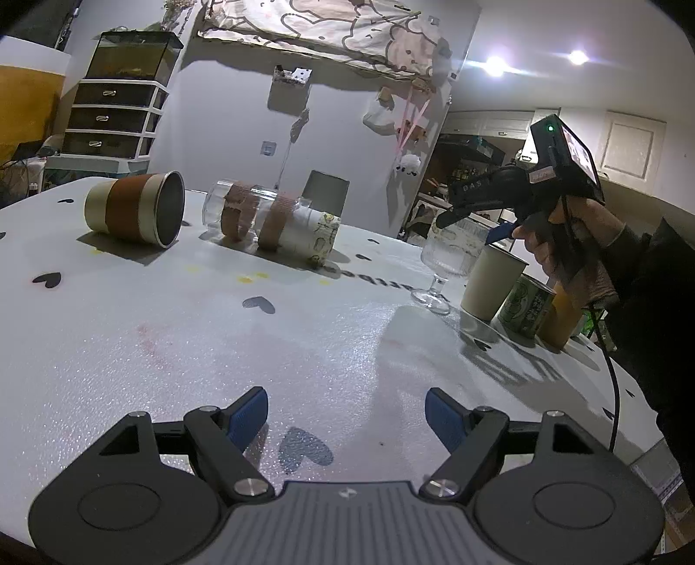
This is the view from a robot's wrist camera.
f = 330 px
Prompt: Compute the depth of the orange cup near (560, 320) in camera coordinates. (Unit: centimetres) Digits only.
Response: 46.3

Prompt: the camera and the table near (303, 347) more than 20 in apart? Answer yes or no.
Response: no

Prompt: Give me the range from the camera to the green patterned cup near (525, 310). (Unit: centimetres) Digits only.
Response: 44.9

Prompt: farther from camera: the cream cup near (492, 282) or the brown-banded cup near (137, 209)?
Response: cream cup

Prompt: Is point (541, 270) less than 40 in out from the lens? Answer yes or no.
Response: no

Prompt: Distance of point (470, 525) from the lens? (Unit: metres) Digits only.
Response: 0.048

